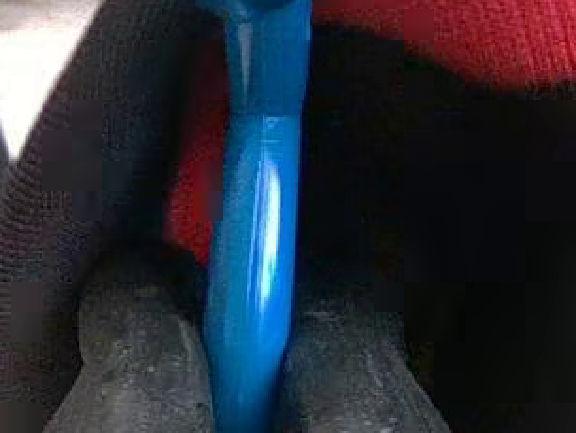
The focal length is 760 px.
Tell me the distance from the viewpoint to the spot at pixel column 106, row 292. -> 3.4 inches
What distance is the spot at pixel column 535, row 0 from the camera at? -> 2.9 inches
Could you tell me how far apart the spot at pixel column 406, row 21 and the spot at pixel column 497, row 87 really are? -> 0.4 inches
